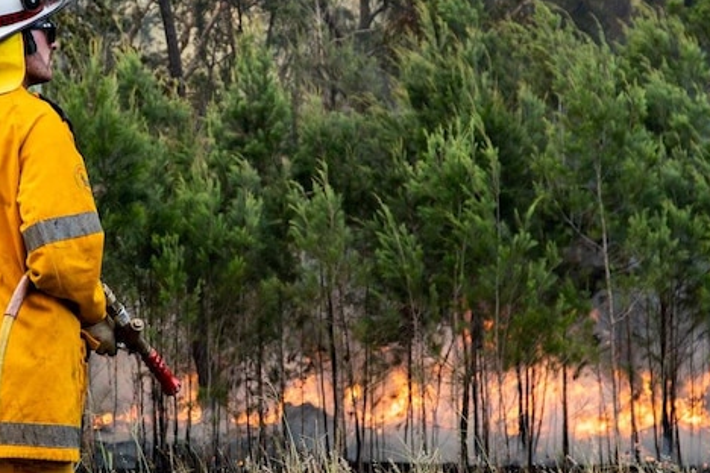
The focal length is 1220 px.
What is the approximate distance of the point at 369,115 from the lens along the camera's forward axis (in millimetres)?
10445

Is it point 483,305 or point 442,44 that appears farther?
point 442,44

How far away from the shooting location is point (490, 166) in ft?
29.1

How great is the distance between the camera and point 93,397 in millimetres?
8750

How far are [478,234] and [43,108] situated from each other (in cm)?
581

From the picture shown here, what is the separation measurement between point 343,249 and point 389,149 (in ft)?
4.40

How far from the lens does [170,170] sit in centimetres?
902

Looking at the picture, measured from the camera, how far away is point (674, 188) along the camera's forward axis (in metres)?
9.27

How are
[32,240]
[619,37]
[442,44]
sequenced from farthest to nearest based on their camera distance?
1. [619,37]
2. [442,44]
3. [32,240]

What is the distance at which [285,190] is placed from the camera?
9.26m

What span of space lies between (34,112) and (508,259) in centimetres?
590

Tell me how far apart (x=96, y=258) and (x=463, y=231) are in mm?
5847

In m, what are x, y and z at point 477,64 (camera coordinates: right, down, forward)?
(1.01, -1.43, 10.36)

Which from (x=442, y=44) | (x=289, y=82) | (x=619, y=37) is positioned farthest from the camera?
(x=619, y=37)

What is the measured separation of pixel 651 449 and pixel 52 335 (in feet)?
25.0

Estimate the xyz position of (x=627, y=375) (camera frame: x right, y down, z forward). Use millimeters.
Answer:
(2009, 1032, 9273)

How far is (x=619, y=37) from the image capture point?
69.9 ft

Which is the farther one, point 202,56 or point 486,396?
point 202,56

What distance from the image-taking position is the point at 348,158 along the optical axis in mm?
9599

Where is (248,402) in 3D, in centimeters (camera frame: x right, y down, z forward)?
(-76, 118, 862)

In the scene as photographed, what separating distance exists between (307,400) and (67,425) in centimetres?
655

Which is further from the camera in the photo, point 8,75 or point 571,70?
point 571,70

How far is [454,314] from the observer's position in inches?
343
